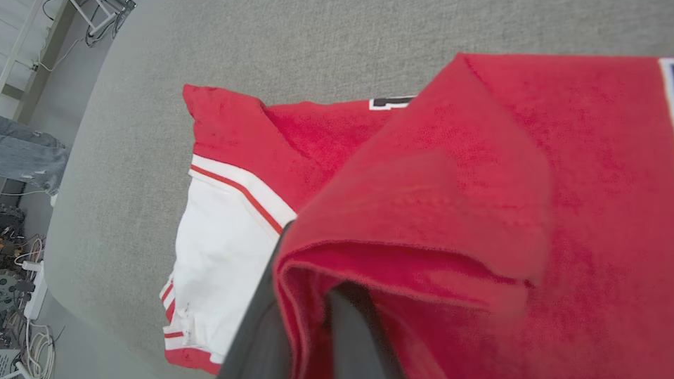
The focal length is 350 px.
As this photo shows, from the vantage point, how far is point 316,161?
0.193m

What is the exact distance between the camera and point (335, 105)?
0.649 ft

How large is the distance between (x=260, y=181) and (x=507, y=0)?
15.6cm

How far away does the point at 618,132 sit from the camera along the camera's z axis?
0.432ft

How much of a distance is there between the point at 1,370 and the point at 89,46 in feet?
6.646

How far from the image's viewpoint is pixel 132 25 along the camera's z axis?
504 millimetres

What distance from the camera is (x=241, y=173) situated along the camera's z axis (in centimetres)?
21.3

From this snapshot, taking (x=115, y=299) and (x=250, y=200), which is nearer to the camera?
(x=250, y=200)

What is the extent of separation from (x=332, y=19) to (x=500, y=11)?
4.16 inches

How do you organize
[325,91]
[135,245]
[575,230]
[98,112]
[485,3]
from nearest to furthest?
[575,230]
[485,3]
[325,91]
[135,245]
[98,112]

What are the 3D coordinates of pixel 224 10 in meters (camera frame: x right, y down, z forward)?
(-0.110, -0.175, 0.326)

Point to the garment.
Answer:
(481, 178)

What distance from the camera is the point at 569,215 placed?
4.98 inches

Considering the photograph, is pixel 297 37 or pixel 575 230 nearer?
pixel 575 230

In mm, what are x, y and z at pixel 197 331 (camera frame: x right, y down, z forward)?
(-92, 94, 217)

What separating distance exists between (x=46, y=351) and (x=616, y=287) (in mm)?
2220

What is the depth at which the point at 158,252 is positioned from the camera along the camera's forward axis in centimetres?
28.5

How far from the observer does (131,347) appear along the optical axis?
28.2 centimetres
